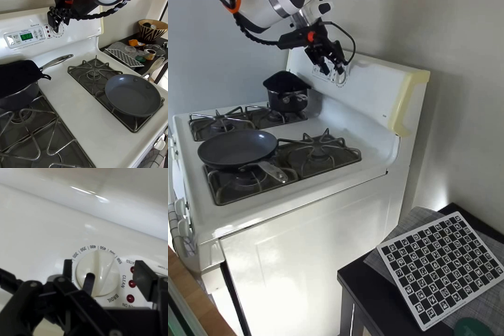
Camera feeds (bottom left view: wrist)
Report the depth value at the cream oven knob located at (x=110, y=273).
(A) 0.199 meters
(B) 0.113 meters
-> (A) 0.199 meters
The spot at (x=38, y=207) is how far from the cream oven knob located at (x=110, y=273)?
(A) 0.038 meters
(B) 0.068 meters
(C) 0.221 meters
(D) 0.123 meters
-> (D) 0.123 meters
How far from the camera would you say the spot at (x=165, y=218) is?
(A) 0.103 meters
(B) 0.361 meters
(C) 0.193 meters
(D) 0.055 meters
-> (B) 0.361 meters
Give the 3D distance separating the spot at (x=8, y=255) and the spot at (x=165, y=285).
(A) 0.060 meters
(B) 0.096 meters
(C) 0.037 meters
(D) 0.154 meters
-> (D) 0.154 meters
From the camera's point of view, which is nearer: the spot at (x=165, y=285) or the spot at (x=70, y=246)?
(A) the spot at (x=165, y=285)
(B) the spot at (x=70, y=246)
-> (A) the spot at (x=165, y=285)
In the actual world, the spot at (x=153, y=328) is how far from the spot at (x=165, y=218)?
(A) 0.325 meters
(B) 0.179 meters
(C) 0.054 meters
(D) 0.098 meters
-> (A) 0.325 meters
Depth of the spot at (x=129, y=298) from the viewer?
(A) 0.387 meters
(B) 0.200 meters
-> (B) 0.200 meters
